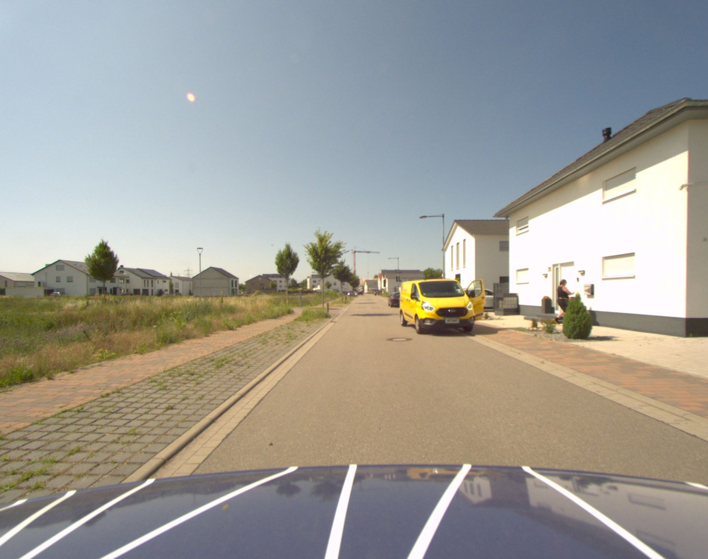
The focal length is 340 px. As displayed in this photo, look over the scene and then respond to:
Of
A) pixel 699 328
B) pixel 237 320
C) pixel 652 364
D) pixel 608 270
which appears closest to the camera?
pixel 652 364

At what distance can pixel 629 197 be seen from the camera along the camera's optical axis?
10.8 meters

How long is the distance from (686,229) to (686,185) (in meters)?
1.14

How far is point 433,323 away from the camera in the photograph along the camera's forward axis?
1113 centimetres

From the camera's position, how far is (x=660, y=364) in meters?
6.65

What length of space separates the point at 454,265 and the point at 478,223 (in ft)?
14.6

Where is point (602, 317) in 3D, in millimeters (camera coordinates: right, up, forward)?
(8776, -1351, 11865)

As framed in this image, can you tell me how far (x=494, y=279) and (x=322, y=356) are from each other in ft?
64.5

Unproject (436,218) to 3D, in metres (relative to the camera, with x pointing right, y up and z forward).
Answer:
(5.38, 3.98, 22.27)

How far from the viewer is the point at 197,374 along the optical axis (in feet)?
22.2

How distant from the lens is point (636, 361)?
699cm

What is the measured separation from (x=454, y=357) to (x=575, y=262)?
8522 mm

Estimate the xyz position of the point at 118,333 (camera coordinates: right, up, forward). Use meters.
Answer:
(-8.08, -1.88, 11.47)

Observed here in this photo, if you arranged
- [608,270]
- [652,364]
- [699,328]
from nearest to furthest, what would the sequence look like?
[652,364]
[699,328]
[608,270]

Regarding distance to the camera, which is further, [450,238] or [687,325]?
[450,238]

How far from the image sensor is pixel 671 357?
7.22m

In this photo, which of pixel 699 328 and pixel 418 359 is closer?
pixel 418 359

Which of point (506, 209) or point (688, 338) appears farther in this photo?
point (506, 209)

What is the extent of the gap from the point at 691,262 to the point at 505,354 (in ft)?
17.8

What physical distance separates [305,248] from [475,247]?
1242cm

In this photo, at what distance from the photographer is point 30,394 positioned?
17.2 ft

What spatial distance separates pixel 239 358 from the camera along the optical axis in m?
8.41

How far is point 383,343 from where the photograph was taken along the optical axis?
1083 centimetres
